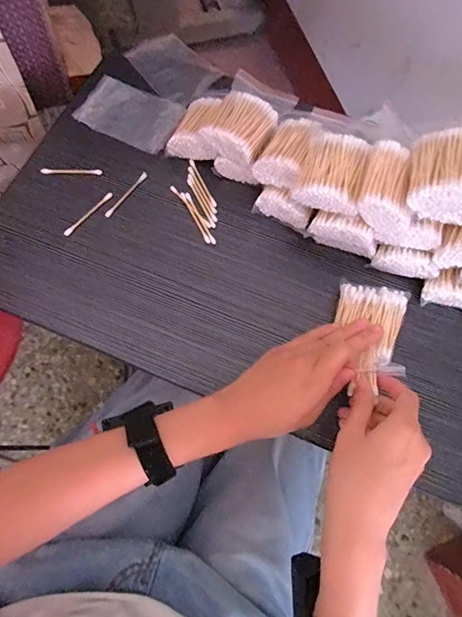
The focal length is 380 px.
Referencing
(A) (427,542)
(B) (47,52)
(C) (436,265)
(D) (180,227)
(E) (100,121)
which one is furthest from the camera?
(A) (427,542)

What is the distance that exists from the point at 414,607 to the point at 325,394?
707 mm

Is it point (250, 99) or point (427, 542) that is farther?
point (427, 542)

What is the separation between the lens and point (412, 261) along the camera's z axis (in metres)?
0.389

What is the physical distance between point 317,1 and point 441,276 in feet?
2.753

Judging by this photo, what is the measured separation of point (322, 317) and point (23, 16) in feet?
1.701

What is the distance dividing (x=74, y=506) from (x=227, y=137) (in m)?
0.359

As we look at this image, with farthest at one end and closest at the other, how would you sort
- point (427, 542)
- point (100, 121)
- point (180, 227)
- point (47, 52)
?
point (427, 542)
point (47, 52)
point (100, 121)
point (180, 227)

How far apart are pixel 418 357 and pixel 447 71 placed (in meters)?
0.531

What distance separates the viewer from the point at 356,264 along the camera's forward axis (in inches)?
16.51

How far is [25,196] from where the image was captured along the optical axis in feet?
1.430

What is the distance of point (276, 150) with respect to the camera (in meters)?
0.402

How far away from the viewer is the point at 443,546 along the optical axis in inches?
30.20

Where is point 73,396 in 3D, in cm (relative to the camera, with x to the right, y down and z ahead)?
(-35.2, 19.7, 85.6)

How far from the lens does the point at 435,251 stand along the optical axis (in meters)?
0.373

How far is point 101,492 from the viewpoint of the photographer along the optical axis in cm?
30.0

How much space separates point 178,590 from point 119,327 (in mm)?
266

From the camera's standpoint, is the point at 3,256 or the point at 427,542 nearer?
the point at 3,256

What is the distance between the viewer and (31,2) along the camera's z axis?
469mm

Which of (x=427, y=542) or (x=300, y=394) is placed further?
(x=427, y=542)

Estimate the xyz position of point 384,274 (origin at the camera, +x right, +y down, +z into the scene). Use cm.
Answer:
(16.7, -3.8, 41.9)

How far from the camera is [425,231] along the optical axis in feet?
1.193

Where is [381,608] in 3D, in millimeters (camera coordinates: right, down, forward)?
(286, 568, 727)
